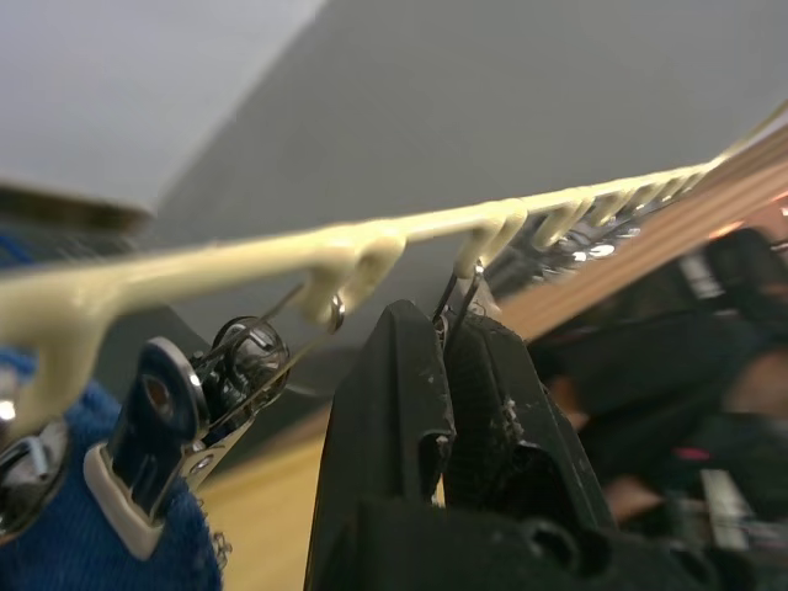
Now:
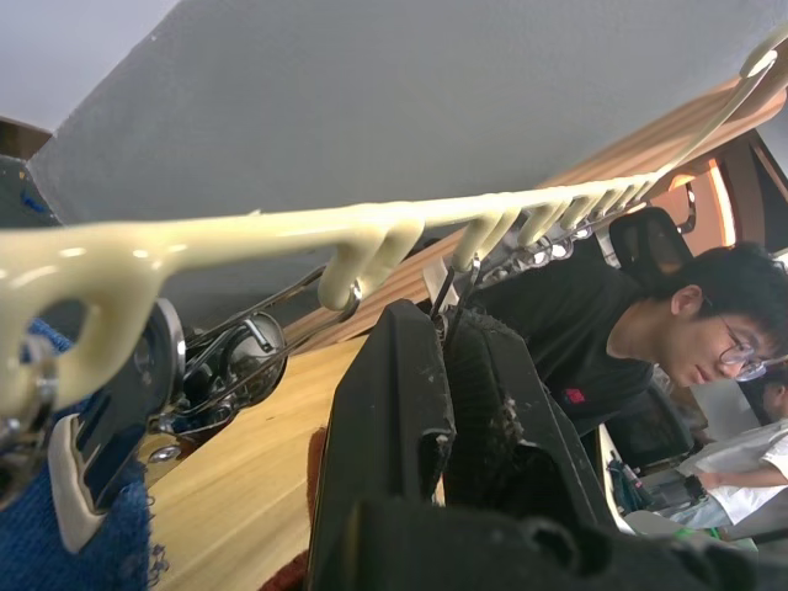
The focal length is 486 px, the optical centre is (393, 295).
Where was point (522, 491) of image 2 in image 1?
on the gripper
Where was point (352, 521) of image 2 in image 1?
on the gripper
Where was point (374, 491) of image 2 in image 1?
on the gripper
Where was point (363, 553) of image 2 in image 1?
on the gripper
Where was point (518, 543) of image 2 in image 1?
on the gripper
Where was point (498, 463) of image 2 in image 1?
on the gripper
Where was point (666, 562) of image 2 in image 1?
on the gripper
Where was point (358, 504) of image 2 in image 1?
on the gripper
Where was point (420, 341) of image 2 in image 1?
on the gripper
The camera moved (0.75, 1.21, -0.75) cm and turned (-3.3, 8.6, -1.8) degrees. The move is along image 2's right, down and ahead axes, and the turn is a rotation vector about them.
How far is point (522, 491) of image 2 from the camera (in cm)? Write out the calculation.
In image 1: it moves with the camera, so can't triangulate
Depth by eye ≈ 6.4 cm
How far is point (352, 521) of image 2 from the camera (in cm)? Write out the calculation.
In image 1: it moves with the camera, so can't triangulate
Depth by eye ≈ 5.1 cm
